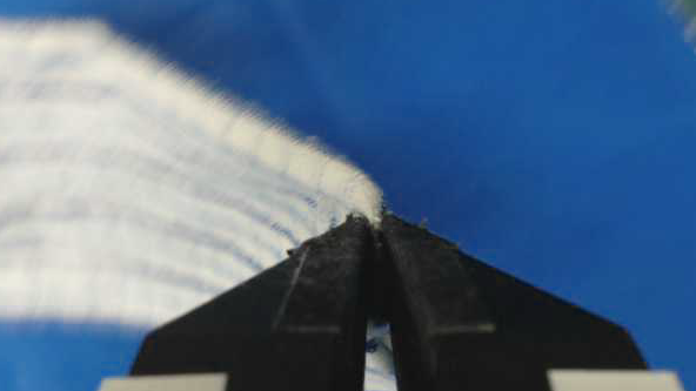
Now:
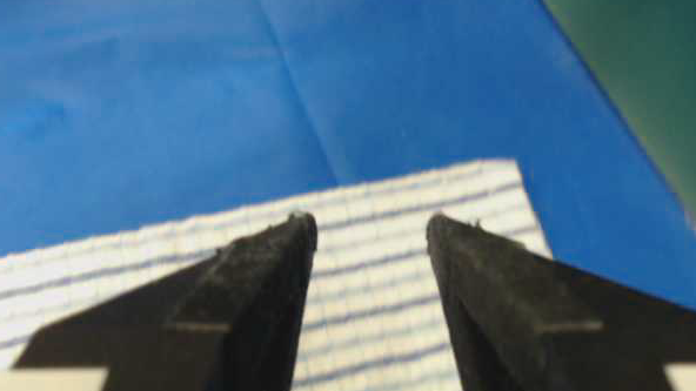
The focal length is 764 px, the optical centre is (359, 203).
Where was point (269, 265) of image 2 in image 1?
on the gripper
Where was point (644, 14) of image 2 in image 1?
out of view
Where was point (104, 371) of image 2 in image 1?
on the gripper
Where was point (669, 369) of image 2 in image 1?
on the gripper
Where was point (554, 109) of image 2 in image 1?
out of view
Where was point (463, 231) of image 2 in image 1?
on the gripper
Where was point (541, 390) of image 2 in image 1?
on the gripper
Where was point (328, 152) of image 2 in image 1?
out of view
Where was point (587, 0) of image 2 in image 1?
out of view
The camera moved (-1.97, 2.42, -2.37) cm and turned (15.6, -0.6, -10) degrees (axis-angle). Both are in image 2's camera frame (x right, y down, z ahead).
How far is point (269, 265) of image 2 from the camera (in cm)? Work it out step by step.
Same point in image 1: it moves with the camera, so can't triangulate
Estimated depth ≈ 11.6 cm
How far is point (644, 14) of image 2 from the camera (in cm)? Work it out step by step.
Same point in image 1: out of view, so can't triangulate
Estimated depth ≈ 44.0 cm
